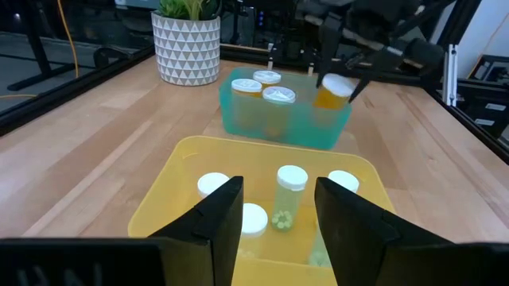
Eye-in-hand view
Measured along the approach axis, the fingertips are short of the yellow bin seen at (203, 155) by 14.7 cm.
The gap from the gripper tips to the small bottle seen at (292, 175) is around 11.9 cm.
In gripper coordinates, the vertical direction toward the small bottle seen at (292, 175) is down.
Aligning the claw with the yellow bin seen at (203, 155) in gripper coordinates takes 6.4 cm to the left and 4.3 cm down.
